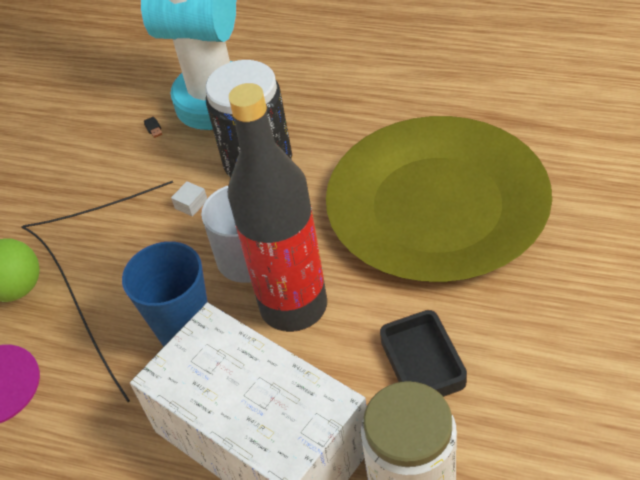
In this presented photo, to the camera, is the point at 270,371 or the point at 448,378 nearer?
the point at 270,371

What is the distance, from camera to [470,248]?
1001mm

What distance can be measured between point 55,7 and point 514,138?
766 millimetres

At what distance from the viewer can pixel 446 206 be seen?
41.20 inches

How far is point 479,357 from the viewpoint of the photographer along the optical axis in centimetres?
91.6

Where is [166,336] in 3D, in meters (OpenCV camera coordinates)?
(-0.158, 0.100, 0.925)

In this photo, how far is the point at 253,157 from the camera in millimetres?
793

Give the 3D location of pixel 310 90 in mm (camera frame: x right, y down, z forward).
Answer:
(-13, -202, 1212)

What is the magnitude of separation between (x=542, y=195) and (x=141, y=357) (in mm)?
482

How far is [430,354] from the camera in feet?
3.023

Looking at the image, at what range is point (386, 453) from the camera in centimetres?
73.4

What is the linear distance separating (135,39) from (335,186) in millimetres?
458

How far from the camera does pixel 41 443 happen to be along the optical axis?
908mm

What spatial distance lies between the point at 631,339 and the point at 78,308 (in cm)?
59.7

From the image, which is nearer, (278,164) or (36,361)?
(278,164)

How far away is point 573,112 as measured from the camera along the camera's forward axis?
3.704ft

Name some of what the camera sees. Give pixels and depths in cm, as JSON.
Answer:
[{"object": "plug", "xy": [153, 126], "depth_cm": 118.9}]

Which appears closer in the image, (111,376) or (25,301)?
(111,376)
